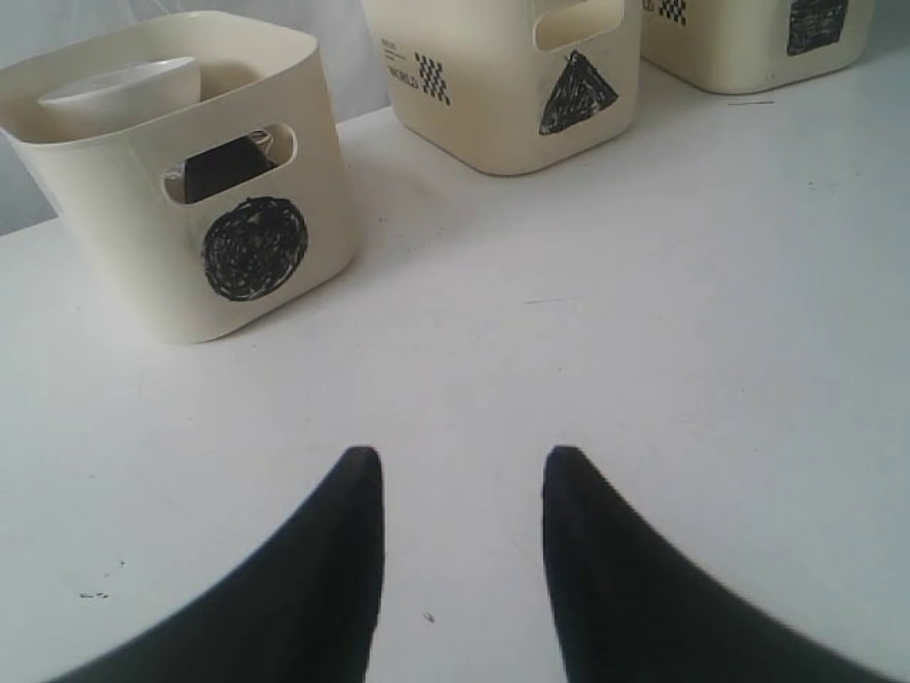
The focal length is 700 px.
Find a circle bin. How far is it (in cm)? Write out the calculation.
Location: (115, 242)
Opposite edges: (61, 218), (336, 130)
Size in pixels = √((336 − 61)² + (218 − 130)²) = 289 px
True size ≈ 15.8 cm
Distance = focal length × true size ÷ size in pixels = 700 × 15.8 ÷ 289 = 38.3 cm
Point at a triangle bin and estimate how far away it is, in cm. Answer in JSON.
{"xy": [484, 115], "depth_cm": 51.9}
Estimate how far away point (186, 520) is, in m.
0.326
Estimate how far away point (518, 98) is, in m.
0.493
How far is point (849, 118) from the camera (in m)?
0.534
